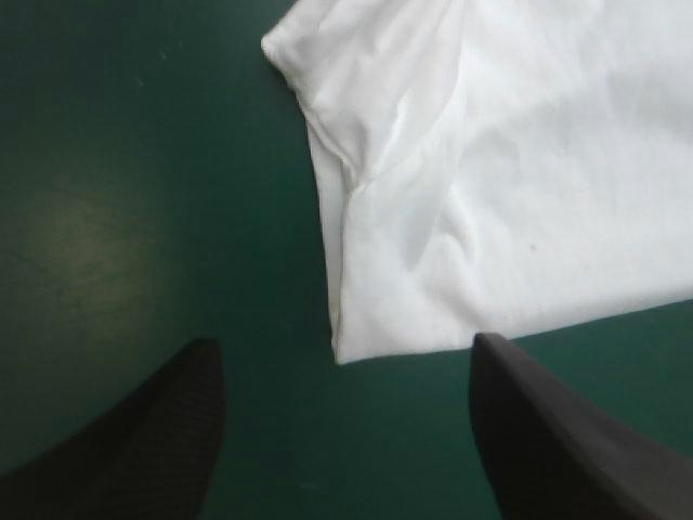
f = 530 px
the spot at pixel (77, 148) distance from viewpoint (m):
0.195
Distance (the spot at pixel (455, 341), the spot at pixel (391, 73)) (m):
0.102
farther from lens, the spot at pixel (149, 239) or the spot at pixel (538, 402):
spot at pixel (149, 239)
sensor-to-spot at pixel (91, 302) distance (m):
0.203
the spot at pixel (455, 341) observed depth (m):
0.205
